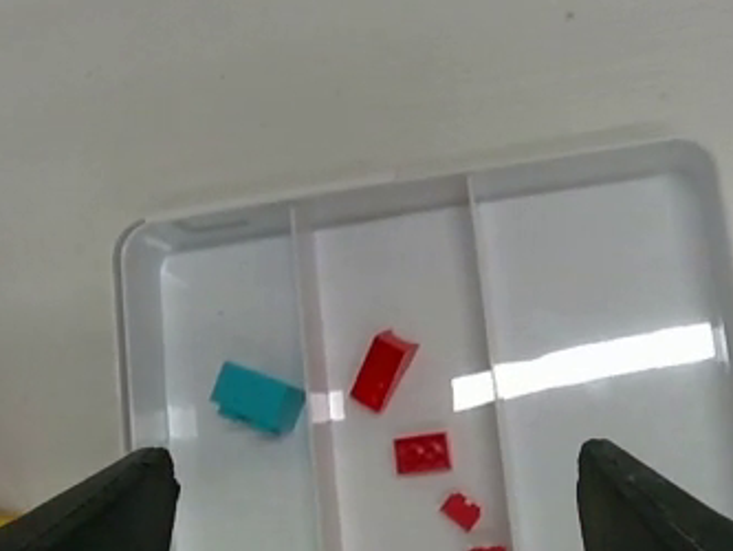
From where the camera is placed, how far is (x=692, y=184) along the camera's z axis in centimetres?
38.6

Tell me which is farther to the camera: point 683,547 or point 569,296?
point 569,296

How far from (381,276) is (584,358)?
0.328ft

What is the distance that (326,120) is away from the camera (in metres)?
0.437

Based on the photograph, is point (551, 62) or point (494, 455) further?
point (551, 62)

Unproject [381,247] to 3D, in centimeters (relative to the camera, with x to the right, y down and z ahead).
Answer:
(0.8, -1.2, 41.2)

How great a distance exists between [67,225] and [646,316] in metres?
0.291

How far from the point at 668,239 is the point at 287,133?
190mm

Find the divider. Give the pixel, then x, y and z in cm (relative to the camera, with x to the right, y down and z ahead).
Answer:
(324, 543), at (-1.8, 11.8, 37.8)

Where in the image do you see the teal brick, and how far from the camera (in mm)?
(258, 395), 376 mm

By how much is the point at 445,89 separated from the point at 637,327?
0.146 m

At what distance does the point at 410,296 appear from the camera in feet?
1.323

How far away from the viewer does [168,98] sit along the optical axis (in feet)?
1.506

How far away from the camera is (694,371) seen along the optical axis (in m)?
0.368

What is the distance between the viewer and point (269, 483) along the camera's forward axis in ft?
1.302

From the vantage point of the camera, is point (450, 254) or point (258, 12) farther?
point (258, 12)

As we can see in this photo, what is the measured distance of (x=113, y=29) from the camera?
475 millimetres

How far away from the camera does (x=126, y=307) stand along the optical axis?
400mm

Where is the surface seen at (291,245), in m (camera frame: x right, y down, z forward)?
(-0.035, -0.014, 0.420)
